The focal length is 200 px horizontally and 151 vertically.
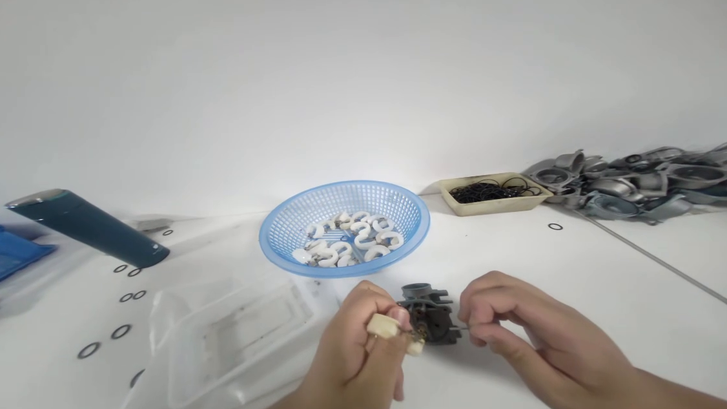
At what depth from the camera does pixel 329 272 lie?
0.254m

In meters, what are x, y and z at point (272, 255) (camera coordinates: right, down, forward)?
(-0.128, 0.095, 0.280)

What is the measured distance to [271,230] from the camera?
1.133ft

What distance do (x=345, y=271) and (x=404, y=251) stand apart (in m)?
0.083

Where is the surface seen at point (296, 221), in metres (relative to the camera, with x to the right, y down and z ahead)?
(-0.141, 0.046, 0.421)

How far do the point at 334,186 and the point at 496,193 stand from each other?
34.2cm

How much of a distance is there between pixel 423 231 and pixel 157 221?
26.91 inches

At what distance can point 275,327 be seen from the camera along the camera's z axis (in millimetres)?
275

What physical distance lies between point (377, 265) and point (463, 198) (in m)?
0.312

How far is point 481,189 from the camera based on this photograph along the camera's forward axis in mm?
456

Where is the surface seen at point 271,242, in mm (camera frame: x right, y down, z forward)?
(-148, 81, 319)

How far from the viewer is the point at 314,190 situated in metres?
0.440

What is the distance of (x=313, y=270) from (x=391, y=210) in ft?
0.772

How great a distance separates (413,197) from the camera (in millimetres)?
362

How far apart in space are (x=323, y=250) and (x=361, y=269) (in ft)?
0.425

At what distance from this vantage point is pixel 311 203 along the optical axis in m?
0.443

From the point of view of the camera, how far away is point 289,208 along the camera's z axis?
0.406 metres

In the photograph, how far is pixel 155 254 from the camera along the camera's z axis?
418mm
